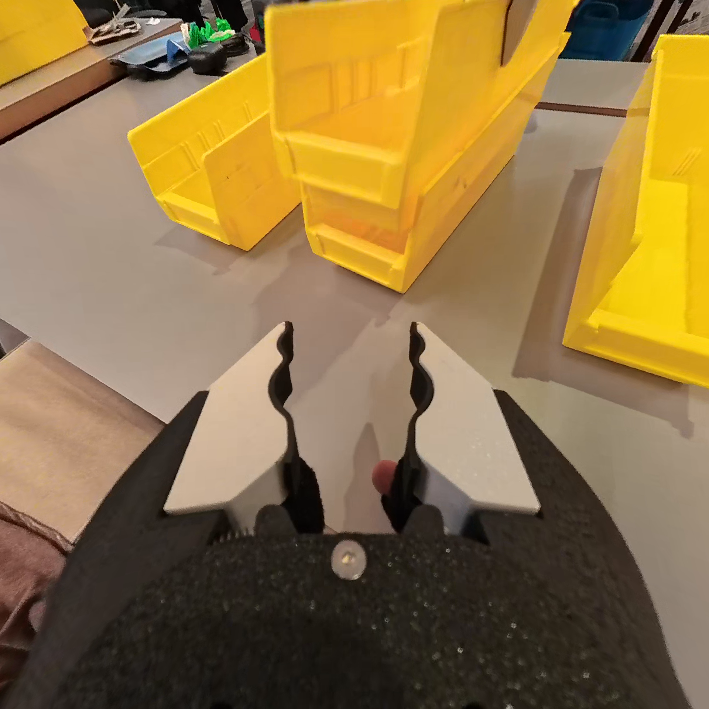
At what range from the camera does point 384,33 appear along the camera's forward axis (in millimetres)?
219

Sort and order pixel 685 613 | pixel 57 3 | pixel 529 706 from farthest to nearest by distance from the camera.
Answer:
1. pixel 57 3
2. pixel 685 613
3. pixel 529 706

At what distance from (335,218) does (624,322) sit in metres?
0.209

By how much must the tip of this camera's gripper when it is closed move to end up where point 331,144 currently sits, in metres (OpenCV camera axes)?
(-0.013, -0.108, 0.022)

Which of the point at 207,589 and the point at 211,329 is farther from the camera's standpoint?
the point at 211,329

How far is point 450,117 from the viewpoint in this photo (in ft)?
0.584

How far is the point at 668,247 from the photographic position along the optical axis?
0.883ft

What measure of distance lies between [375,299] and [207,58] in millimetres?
696

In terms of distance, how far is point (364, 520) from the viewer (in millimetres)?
187

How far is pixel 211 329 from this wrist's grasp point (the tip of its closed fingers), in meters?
0.183

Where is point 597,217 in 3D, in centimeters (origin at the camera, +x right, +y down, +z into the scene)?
(21.5, -12.1, 26.2)

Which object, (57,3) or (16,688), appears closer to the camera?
(16,688)

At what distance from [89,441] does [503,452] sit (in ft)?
1.111

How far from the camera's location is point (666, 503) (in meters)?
0.176

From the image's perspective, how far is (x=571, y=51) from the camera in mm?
1568

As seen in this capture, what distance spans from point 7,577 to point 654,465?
442 mm

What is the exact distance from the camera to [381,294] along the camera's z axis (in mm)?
278

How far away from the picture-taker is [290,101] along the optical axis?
0.599 ft

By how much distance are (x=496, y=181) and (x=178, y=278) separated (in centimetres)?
37.3

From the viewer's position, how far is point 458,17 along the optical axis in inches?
5.61

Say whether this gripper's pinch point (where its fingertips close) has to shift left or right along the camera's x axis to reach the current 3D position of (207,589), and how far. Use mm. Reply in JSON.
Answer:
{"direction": "left", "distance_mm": 22}

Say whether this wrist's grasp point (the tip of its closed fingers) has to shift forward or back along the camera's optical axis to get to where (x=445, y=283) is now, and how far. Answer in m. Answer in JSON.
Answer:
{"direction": "forward", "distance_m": 0.125}

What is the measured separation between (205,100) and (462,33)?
0.277 meters

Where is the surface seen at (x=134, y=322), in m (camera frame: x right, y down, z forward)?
(-0.216, -0.032, 0.292)

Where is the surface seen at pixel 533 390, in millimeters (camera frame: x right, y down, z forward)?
(131, 26, 218)

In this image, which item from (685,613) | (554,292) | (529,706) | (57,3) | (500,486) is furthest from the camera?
(57,3)
